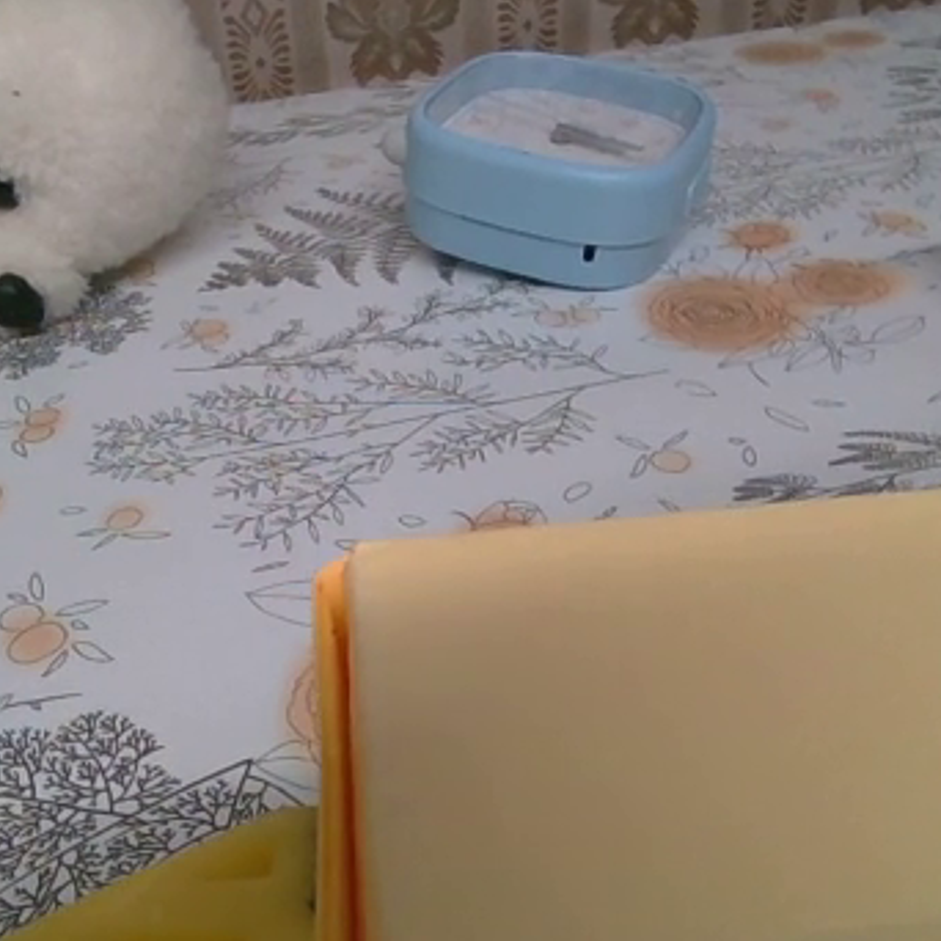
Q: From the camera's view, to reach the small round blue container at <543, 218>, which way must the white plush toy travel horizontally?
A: right
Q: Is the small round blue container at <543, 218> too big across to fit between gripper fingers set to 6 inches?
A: No
